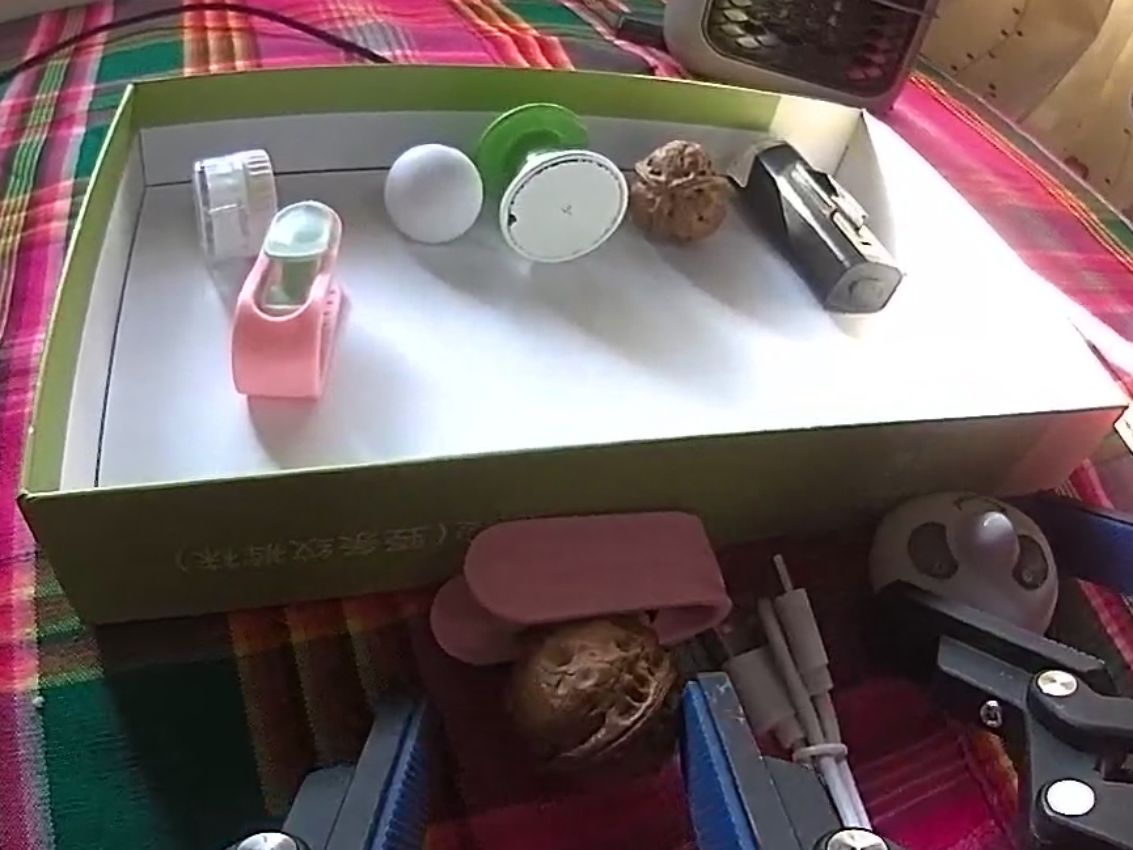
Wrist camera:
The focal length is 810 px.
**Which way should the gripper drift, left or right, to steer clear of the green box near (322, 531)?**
Right

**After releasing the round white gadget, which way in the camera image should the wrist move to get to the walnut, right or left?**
Left

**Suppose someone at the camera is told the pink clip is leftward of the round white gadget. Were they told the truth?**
Yes

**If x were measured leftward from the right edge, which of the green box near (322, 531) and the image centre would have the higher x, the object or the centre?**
The object

